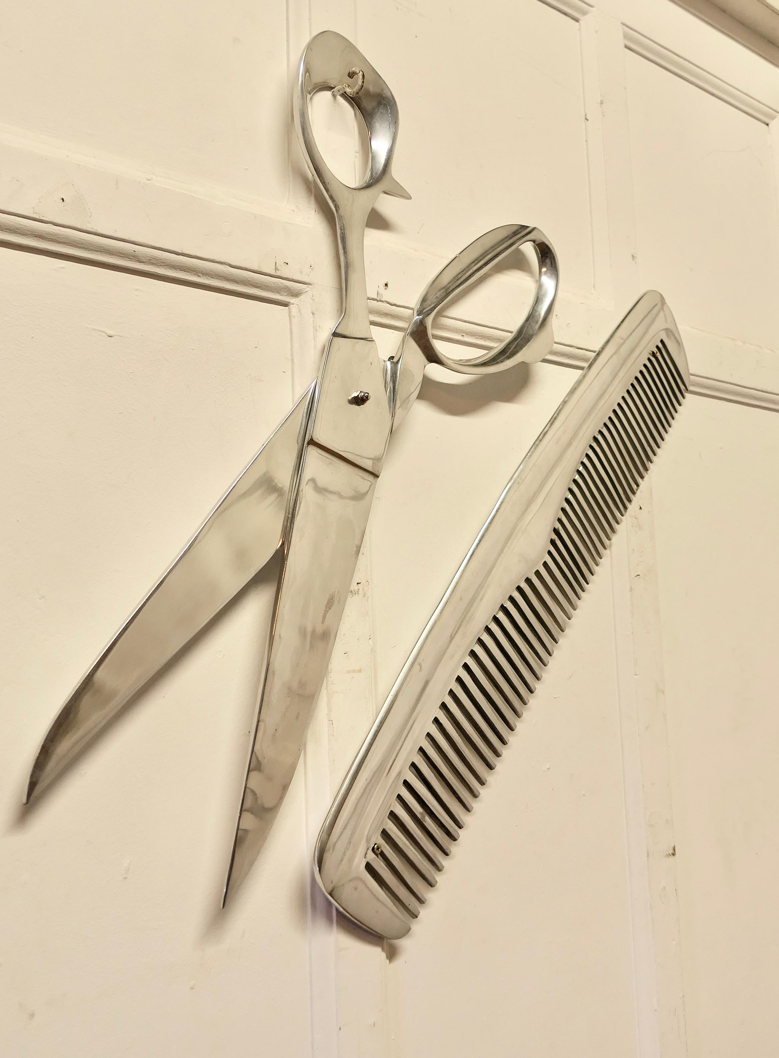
what depth is the scissors blade at pixel (301, 637) at
Measure in cm. Digits only.
Answer:
114
what depth is the giant metal scissors at
Measure in cm. Digits only.
Answer:
116
What is the Euclidean distance between the scissors blade at pixel (301, 637) and the giant metal scissors at pixel (305, 476)? Measure in cm. Digits only.
Answer:
16
So how far away from us is the surface at (662, 116) in this picture? Measure in cm. Digits only.
Answer:
176
What's the range from the camera to the polished chrome comb? Measure in cm. Digits only.
Answer:
130
